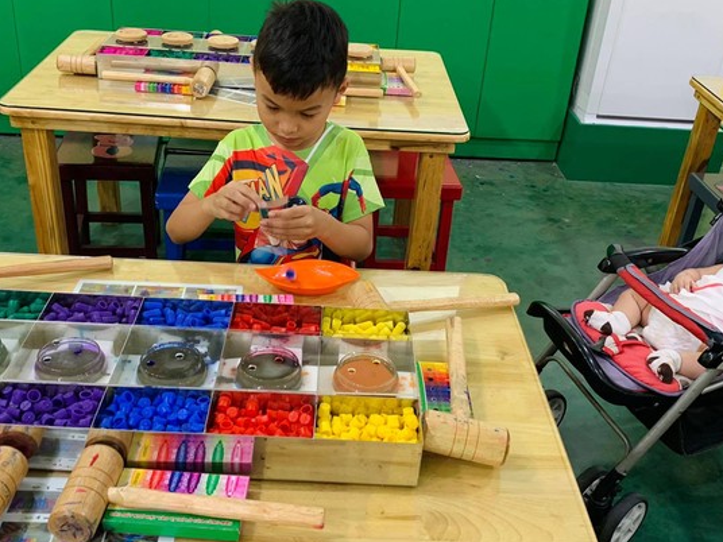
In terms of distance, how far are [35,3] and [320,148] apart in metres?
2.76

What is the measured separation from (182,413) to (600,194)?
3342 millimetres

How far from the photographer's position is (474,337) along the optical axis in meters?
1.37

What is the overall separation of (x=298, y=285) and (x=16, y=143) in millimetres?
3192

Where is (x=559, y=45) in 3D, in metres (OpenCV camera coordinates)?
(1.04, -1.19, 3.98)

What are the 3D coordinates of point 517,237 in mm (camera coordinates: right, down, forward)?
(714, -151, 3458)

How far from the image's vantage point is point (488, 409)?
1207 mm

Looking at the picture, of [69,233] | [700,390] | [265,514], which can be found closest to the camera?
[265,514]

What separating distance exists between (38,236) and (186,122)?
0.66 metres

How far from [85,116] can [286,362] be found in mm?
1365

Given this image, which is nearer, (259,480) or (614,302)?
(259,480)

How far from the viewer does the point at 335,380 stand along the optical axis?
1116mm

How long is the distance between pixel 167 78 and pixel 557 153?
2559mm

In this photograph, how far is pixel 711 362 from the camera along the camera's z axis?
1655mm

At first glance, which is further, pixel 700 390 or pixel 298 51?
pixel 700 390

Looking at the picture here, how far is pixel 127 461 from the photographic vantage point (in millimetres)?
1023

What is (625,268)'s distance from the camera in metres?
1.86

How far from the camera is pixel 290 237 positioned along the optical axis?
1.56 meters

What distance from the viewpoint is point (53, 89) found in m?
2.33

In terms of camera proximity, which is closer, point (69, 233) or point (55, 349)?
point (55, 349)

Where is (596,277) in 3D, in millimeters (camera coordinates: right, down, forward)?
(998, 26, 3191)

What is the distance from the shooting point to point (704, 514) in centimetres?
210

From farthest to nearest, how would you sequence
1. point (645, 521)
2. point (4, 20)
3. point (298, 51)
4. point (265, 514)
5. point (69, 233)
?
point (4, 20) > point (69, 233) > point (645, 521) > point (298, 51) > point (265, 514)
